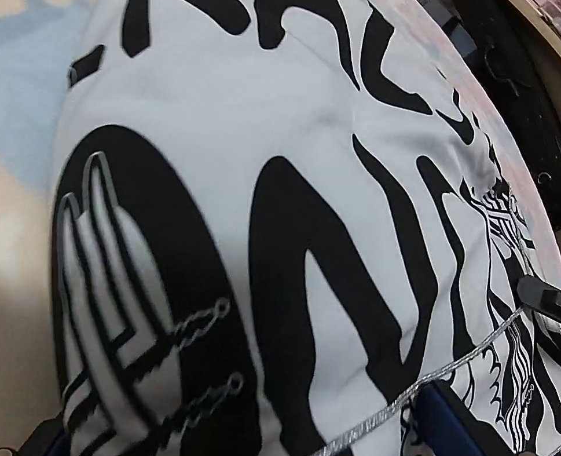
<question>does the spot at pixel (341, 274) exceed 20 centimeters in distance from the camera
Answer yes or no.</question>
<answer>No.</answer>
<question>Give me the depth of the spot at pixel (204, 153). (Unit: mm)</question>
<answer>About 80 millimeters.</answer>
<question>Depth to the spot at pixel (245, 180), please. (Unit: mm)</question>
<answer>About 83 millimeters.</answer>
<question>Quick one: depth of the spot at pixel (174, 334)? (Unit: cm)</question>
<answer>About 6.6 centimeters.</answer>
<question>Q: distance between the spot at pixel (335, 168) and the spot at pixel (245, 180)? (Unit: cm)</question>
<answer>About 3.2 centimeters.</answer>
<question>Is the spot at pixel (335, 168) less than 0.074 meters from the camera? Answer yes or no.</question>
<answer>No.</answer>
